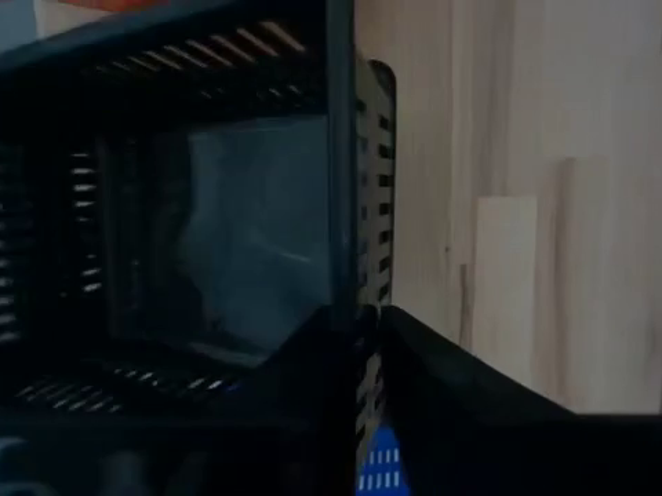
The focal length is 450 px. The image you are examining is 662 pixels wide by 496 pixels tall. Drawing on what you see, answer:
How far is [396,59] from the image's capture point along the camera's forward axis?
323 millimetres

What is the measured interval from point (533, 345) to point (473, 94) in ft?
0.64

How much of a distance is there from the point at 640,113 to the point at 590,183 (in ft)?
0.18

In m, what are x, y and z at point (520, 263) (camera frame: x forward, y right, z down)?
(0.336, 0.142, 0.012)

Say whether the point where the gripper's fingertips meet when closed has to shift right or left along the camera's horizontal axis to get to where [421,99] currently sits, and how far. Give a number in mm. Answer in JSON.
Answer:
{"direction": "right", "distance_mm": 57}

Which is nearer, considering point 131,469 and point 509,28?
point 131,469

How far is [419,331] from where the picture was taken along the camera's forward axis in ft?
0.29

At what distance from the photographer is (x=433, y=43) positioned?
0.32m

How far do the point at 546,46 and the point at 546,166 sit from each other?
0.265ft

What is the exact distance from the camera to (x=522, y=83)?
31.2 cm

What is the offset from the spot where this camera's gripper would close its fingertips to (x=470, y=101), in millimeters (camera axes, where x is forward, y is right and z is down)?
(211, 91, -125)

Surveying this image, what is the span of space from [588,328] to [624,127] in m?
0.15

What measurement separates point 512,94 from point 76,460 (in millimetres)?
341

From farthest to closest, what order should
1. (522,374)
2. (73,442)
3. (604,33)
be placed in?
(522,374) → (604,33) → (73,442)

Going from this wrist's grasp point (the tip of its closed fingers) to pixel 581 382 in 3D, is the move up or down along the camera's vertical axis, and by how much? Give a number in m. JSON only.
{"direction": "down", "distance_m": 0.084}

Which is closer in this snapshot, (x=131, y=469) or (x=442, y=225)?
(x=131, y=469)

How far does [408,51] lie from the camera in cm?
32.1

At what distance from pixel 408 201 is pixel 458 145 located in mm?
54

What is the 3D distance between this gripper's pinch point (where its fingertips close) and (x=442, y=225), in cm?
24.5

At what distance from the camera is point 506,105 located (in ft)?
1.04

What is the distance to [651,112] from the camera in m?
0.30

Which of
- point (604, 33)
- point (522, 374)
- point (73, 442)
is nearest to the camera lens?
point (73, 442)

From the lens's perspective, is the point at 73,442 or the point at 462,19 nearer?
the point at 73,442

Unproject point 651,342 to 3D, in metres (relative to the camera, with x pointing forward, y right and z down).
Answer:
(0.330, 0.237, 0.070)

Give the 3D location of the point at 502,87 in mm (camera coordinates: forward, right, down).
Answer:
(315, 120, -113)

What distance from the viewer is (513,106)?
1.037 ft

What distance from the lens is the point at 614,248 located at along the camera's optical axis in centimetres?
32.2
